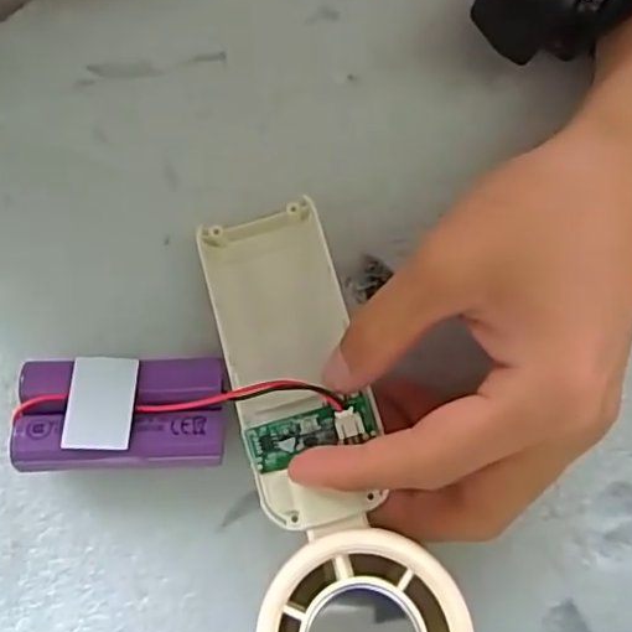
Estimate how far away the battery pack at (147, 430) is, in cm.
23.2
